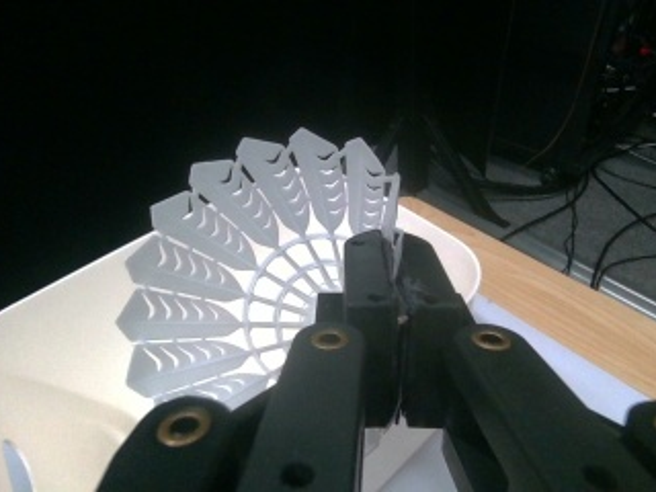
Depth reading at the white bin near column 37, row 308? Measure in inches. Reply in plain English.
Depth: 11 inches.
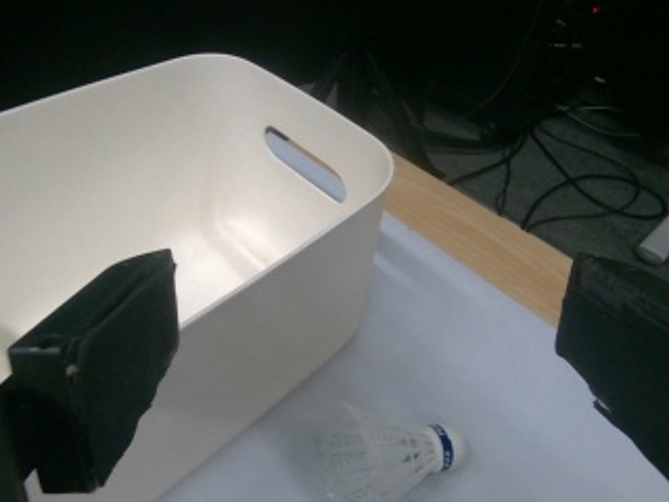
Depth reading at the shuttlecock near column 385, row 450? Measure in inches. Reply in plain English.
Depth: 9 inches.
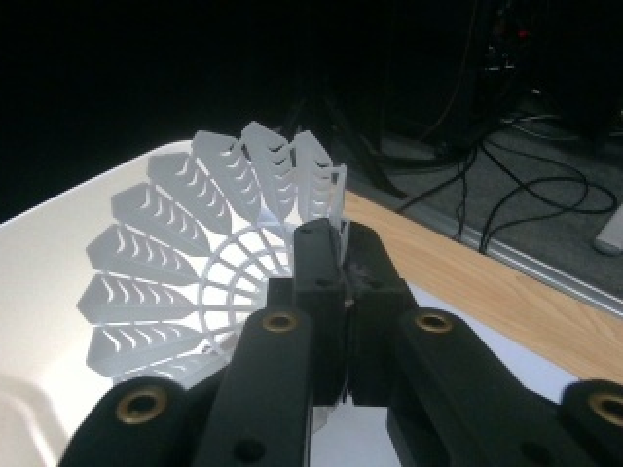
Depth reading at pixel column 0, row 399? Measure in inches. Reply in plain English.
Depth: 12 inches.
